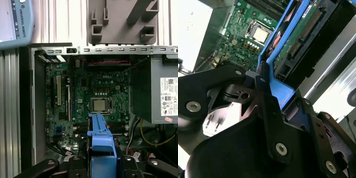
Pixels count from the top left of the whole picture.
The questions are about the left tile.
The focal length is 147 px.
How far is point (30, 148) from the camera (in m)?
0.278
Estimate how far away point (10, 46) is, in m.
0.418
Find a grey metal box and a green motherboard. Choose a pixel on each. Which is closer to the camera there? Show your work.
Grey metal box: at (164, 92), depth ≈ 29.5 cm
Green motherboard: at (90, 92), depth ≈ 43.5 cm
Comparison: 29.5 < 43.5
Answer: grey metal box
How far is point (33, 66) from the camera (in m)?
0.282
